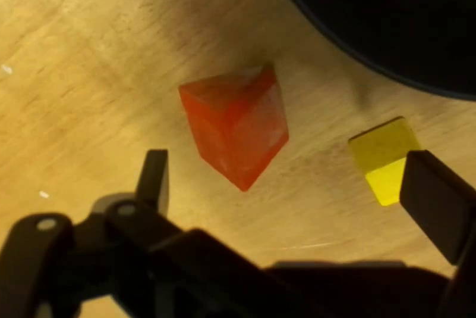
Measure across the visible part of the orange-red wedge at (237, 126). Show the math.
True size ≈ 5.0 cm
Opposite edges: (225, 74), (252, 183)
Size in pixels = √((252 - 225)² + (183 - 74)²) = 112 px
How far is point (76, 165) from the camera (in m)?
0.23
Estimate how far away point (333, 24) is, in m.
0.13
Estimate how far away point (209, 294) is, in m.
0.08
